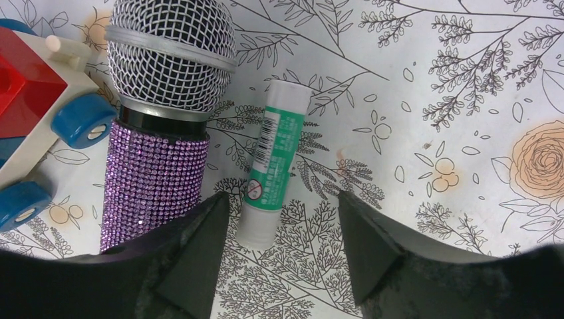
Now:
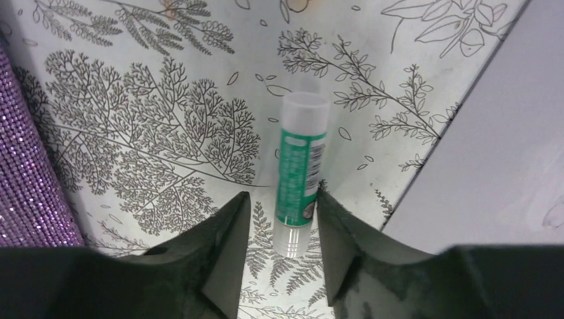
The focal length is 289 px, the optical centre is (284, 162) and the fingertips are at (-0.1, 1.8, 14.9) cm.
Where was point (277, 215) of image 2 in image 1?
out of view
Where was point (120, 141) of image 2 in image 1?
[249, 256]
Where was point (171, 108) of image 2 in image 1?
[311, 239]
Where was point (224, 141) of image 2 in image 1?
[347, 273]
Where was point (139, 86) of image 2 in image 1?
[290, 217]
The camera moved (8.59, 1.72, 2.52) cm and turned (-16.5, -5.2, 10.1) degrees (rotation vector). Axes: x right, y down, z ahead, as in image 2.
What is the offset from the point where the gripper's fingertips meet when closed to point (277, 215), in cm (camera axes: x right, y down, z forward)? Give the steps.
Same point in image 1: out of view, so can't triangulate
Depth by eye ≈ 14.7 cm
Right of the camera = (x - centre x) * depth / focal length = (277 - 284) * 14.7 / 289 = -0.4 cm
Down from the camera = (y - centre y) * depth / focal length = (215 - 162) * 14.7 / 289 = 2.7 cm
From the fingertips = (right, down, depth) - fingertips = (-0.4, 2.7, 14.7) - (-0.1, 1.8, 14.9) = (-0.3, 0.9, -0.2) cm
Would the fingertips close on that exact spot? yes
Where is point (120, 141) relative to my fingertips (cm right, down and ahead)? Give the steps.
Same point in image 1: (249, 256)
Lens distortion: small
With the camera's turn undone = (249, 256) rotated by (16.5, 5.2, -10.1) degrees = (285, 172)
Disparity in x = 285 - 120 = 165 px
Pixels from centre = 285 - 284 = 1 px
Depth = (focal length * move right - pixels from centre * move ahead) / disparity = (289 * 8.59 - 1 * 2.52) / 165 = (2482.51 - 2.52) / 165 = 2479.99 / 165 = 15.0 cm
Right of the camera = (x - centre x) * depth / focal length = (120 - 284) * 15.0 / 289 = -8.5 cm
Down from the camera = (y - centre y) * depth / focal length = (141 - 162) * 15.0 / 289 = -1.1 cm
From the fingertips = (right, down, depth) - fingertips = (-8.5, -1.1, 15.0) - (-0.1, 1.8, 14.9) = (-8.4, -2.9, 0.1) cm
Would the fingertips close on that exact spot? no
